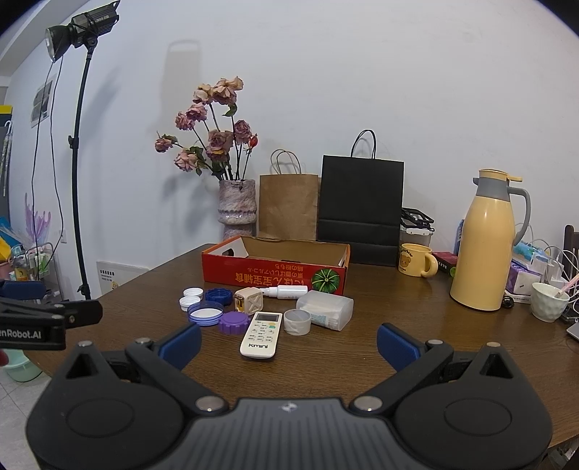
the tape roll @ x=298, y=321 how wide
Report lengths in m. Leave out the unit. 0.04
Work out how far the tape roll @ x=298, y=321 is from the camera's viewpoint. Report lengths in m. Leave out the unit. 0.43
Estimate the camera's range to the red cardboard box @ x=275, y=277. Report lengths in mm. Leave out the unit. 577
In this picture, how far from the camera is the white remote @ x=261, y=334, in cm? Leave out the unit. 38
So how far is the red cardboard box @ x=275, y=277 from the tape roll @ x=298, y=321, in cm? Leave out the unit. 16
